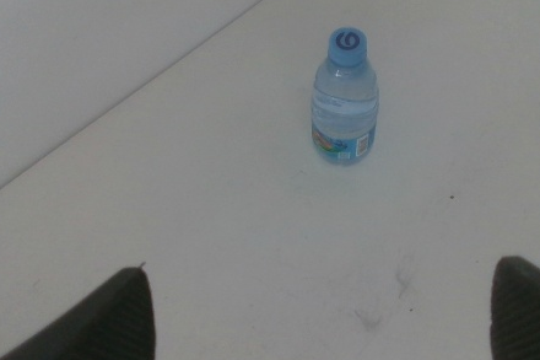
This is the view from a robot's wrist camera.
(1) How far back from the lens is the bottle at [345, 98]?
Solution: 48.7 cm.
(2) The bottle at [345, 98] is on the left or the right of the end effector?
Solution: Right.
